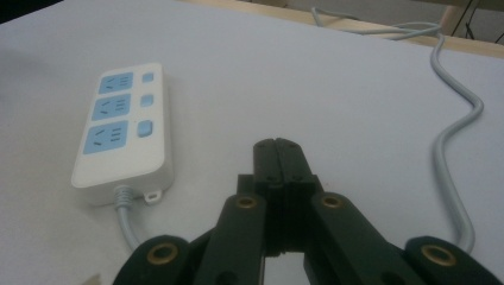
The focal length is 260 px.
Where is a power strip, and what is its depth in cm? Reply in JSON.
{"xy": [123, 159], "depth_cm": 20.3}
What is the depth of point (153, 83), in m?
0.274
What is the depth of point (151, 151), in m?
0.208
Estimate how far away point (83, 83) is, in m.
0.332
